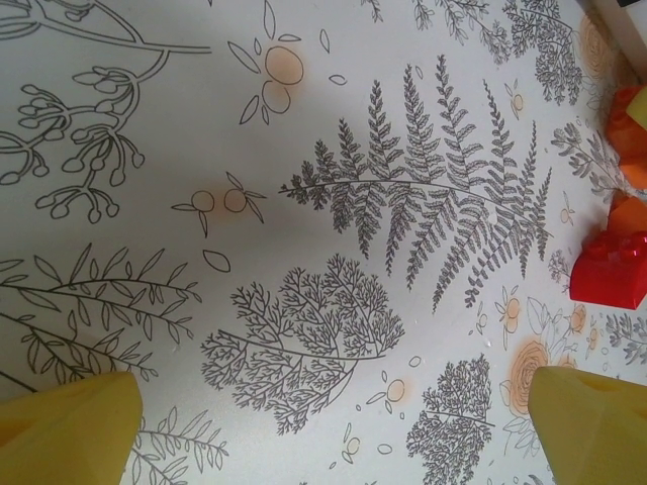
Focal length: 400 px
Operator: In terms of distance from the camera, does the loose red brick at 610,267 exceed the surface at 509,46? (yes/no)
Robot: Yes.
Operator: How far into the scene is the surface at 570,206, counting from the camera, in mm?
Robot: 221 mm.
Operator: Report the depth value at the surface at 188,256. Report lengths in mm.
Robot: 105 mm.
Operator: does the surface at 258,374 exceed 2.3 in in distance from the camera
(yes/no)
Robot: Yes.
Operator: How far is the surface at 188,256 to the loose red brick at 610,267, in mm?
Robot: 221 mm.
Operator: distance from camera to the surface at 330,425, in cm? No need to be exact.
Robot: 13 cm.
